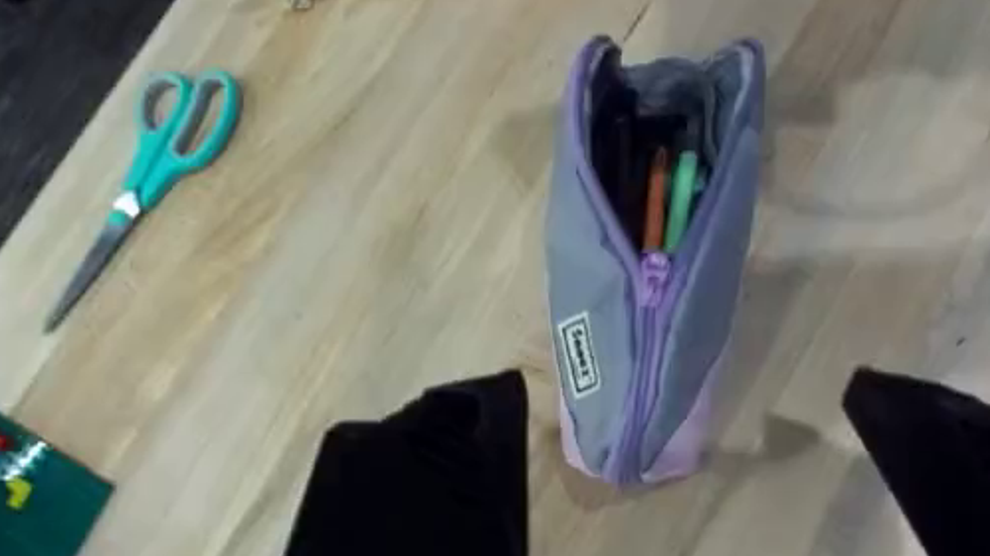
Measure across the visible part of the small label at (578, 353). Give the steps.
Actual span ≈ 3.9 cm
Opposite edges: (571, 317), (588, 395)
Apparent span = √((588 - 571)² + (395 - 317)²) = 80 px
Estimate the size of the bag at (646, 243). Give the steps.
Actual span ≈ 22.4 cm
Opposite edges: (620, 483), (667, 61)
Apparent span = √((667 - 620)² + (483 - 61)²) = 425 px
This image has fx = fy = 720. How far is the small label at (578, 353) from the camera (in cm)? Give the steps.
Depth = focal length · actual span / apparent span = 720 · 3.9 / 80 = 35.1 cm
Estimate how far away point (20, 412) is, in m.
0.469
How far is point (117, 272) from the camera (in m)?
0.480
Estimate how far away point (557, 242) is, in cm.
35.1
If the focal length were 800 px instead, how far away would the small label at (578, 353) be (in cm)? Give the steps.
Depth = focal length · actual span / apparent span = 800 · 3.9 / 80 = 39.0 cm
